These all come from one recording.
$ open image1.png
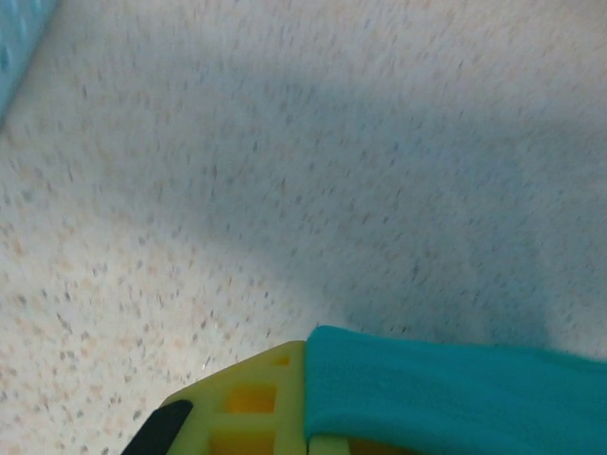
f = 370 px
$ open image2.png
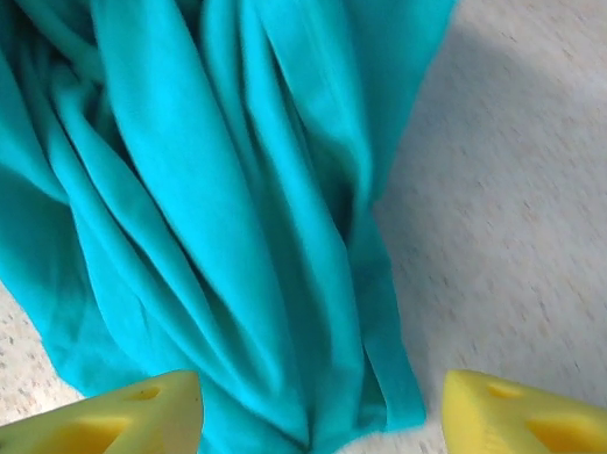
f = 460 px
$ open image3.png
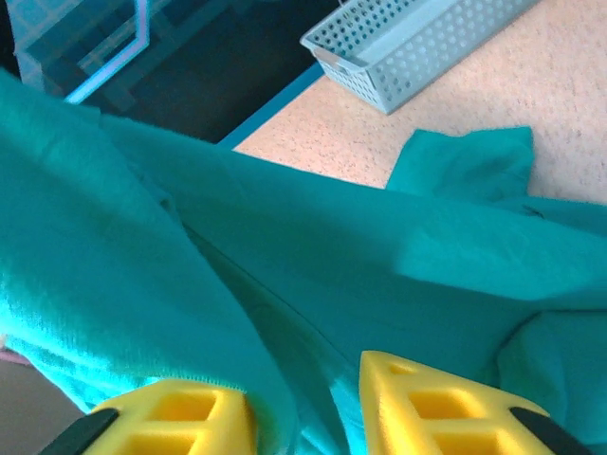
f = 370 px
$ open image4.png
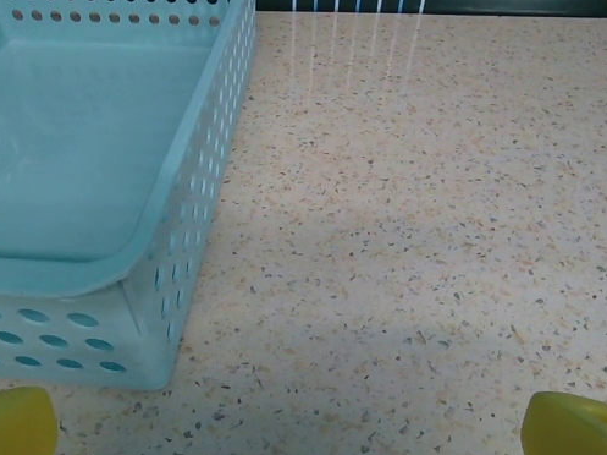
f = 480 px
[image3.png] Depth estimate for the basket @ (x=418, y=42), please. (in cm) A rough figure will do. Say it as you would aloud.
forty-six centimetres

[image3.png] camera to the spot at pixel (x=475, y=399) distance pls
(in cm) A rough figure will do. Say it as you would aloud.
seven centimetres

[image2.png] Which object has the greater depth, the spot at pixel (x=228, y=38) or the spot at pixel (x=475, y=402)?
the spot at pixel (x=228, y=38)

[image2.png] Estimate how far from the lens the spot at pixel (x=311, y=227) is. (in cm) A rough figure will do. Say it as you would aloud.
seventeen centimetres

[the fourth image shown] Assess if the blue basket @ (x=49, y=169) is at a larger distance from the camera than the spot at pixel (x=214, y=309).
yes

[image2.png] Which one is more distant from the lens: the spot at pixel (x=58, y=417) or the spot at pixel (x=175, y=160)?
the spot at pixel (x=175, y=160)

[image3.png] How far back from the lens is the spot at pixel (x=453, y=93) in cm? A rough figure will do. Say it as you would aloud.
forty-eight centimetres

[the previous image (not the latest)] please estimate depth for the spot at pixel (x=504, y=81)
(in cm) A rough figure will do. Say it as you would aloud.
forty-four centimetres

